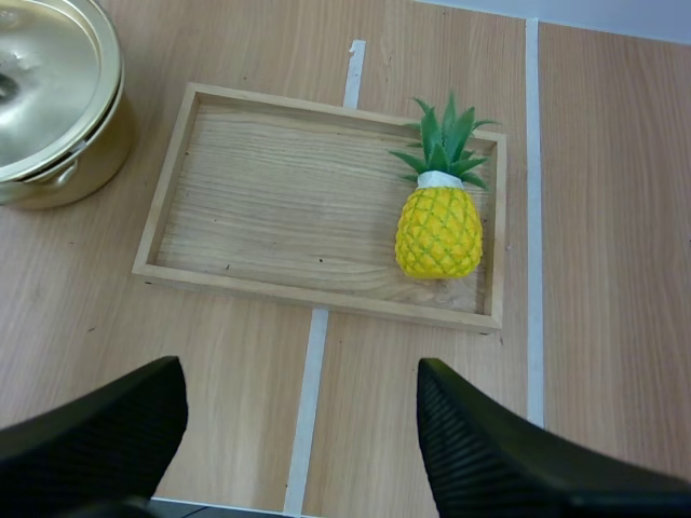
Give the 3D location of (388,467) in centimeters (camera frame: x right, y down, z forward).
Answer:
(2.7, 14.1, 28.7)

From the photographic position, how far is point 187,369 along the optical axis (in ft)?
0.964

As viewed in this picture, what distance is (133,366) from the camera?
0.957 ft

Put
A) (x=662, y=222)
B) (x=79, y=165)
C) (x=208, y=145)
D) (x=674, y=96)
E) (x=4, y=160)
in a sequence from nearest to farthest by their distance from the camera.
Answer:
1. (x=4, y=160)
2. (x=79, y=165)
3. (x=208, y=145)
4. (x=662, y=222)
5. (x=674, y=96)

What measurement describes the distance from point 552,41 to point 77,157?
41.8cm

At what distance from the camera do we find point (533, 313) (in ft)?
1.064

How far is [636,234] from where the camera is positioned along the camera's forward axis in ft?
1.146

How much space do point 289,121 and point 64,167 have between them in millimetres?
165

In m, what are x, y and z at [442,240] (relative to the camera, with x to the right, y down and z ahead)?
(0.060, -0.015, 0.266)

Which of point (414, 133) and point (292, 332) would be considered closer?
point (292, 332)

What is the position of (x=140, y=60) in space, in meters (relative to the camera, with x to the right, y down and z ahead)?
(-0.180, -0.176, 0.359)

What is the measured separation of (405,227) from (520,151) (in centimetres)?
15.6

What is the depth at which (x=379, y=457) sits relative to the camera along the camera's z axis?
0.288m

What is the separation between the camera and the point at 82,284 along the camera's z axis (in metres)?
0.304

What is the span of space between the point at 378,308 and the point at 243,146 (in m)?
0.169

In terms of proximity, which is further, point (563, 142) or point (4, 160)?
point (563, 142)

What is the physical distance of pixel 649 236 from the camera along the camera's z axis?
0.350 metres

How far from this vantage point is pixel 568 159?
36.4 cm

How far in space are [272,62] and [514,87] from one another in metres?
0.220

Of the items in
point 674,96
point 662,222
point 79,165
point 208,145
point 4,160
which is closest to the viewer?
point 4,160

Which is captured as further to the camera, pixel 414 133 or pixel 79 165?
pixel 414 133

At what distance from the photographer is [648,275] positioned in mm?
340

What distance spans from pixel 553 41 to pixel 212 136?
33.2cm
